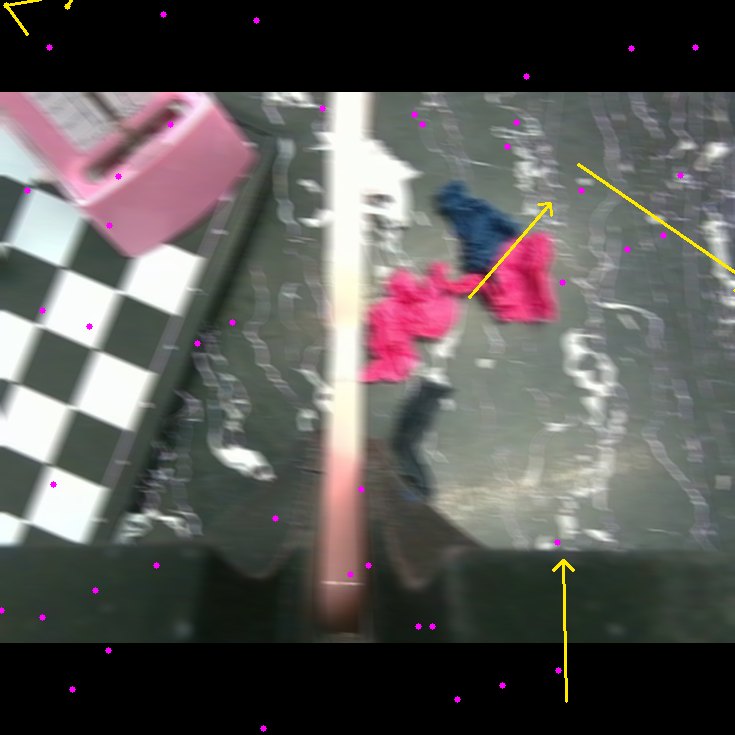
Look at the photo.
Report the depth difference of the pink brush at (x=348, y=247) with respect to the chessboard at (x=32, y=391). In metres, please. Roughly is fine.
Close to -0.17 metres.
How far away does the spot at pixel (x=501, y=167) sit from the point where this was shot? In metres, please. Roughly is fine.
Approximately 0.35 metres.
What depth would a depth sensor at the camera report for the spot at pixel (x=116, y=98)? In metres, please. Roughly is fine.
0.23 metres from the camera.
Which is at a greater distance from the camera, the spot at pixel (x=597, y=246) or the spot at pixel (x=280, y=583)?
the spot at pixel (x=597, y=246)
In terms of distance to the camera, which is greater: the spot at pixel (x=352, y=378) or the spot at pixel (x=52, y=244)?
It's the spot at pixel (x=52, y=244).
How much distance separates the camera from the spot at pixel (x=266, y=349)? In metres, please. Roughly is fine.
Roughly 0.34 metres.
